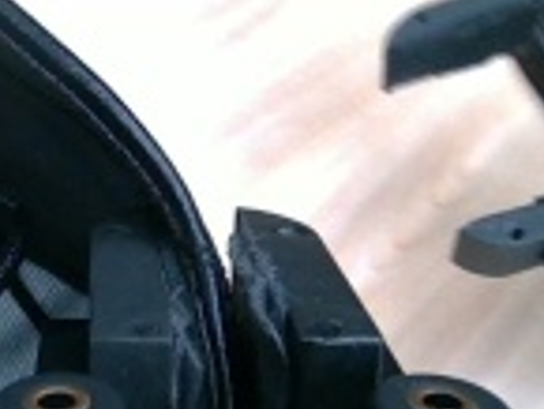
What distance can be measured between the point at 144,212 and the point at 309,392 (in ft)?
0.159

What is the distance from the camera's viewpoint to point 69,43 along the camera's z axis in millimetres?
289

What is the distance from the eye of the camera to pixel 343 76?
0.349 metres

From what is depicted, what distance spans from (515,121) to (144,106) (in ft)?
0.590

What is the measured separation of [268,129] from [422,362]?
0.342 feet

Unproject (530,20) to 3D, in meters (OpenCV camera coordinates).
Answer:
(0.064, -0.046, 0.227)

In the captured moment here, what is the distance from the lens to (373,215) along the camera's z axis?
1.081ft

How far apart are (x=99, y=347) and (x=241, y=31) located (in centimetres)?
26.4

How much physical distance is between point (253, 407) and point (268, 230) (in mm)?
31

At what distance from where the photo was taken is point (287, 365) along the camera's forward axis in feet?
0.275

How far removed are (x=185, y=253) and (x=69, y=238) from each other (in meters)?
0.068

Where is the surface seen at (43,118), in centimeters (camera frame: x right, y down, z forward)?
(-3.6, -1.4, 12.6)

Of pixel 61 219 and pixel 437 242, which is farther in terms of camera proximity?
pixel 437 242

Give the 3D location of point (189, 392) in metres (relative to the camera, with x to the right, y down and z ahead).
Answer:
(-0.009, 0.021, 0.090)

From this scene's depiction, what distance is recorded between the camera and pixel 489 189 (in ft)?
1.203

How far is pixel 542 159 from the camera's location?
39.0 cm

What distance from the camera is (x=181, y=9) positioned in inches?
12.62

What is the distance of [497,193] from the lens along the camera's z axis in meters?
0.368

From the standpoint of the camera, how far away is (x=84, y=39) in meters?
0.293
